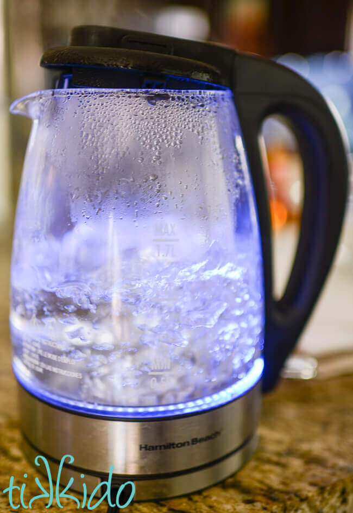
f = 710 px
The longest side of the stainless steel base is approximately 4.9 inches.
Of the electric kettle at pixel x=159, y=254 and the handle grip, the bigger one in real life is the electric kettle.
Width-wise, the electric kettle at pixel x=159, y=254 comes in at 6.6 inches.
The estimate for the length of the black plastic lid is 3.8 inches.
